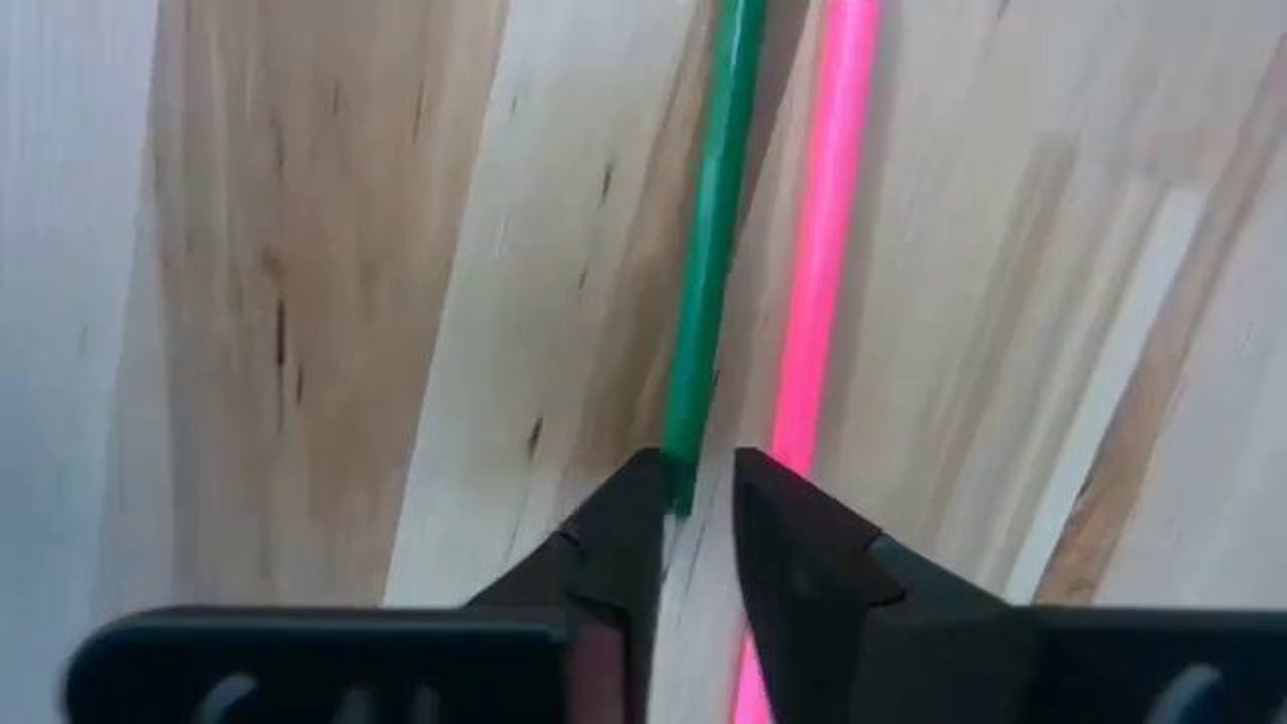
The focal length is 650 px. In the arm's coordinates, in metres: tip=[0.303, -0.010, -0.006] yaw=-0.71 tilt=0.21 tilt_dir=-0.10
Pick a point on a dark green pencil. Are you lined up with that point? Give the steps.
Dark green pencil: at (708, 262)
Where the gripper would land: (702, 472)
Offset right in the picture ≈ 0.000 m
Offset up in the picture ≈ 0.037 m
Picture right, in the arm's axes = (cos(yaw), sin(yaw)) = (cos(-0.71), sin(-0.71)) = (0.758, -0.652)
Picture up, in the arm's axes = (-sin(yaw), cos(yaw)) = (0.652, 0.758)
Move = offset right × picture right + offset up × picture up = 0.000 × (0.758, -0.652) + 0.037 × (0.652, 0.758) = (0.024, 0.028) m
Target = tip + move = (0.303, -0.010) + (0.024, 0.028) = (0.327, 0.018) m
Distance to move = √(0.024² + 0.028²) = 0.037 m
Lined up (within 0.02 m)? 0.037 ≥ 0.02, so no
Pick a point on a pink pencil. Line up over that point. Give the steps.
Pink pencil: at (821, 242)
Where the gripper would land: (702, 472)
Offset right in the picture ≈ 0.020 m
Offset up in the picture ≈ 0.040 m
Picture right, in the arm's axes = (cos(yaw), sin(yaw)) = (cos(-0.71), sin(-0.71)) = (0.758, -0.652)
Picture up, in the arm's axes = (-sin(yaw), cos(yaw)) = (0.652, 0.758)
Move = offset right × picture right + offset up × picture up = 0.020 × (0.758, -0.652) + 0.040 × (0.652, 0.758) = (0.041, 0.017) m
Target = tip + move = (0.303, -0.010) + (0.041, 0.017) = (0.344, 0.007) m
Distance to move = √(0.041² + 0.017²) = 0.044 m
Lined up to begin with (within 0.02 m)? 0.044 ≥ 0.02, so no
